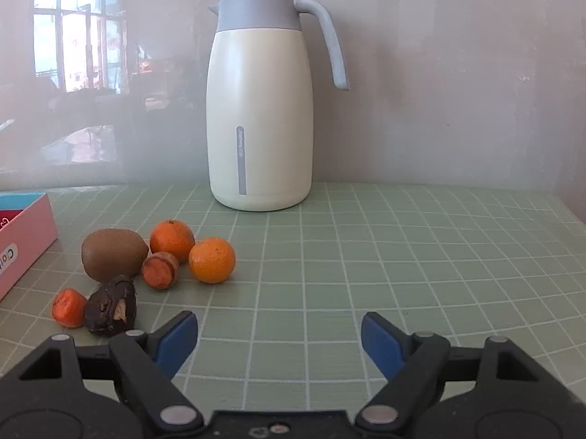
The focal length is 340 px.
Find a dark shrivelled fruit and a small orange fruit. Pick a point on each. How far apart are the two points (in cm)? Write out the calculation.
Dark shrivelled fruit: pixel (111, 306), depth: about 21.4 cm
Small orange fruit: pixel (213, 255), depth: about 26.9 cm
Difference in the image plane: about 7.3 cm
Depth difference = 26.9 - 21.4 = 5.5 cm
Distance = sqrt(difference in the image plane^2 + depth difference^2) = sqrt(7.3^2 + 5.5^2) = 9.1 cm
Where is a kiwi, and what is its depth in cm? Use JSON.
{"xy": [111, 253], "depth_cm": 26.5}
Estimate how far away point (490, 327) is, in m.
0.226
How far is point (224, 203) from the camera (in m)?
0.414
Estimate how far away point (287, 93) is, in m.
0.348
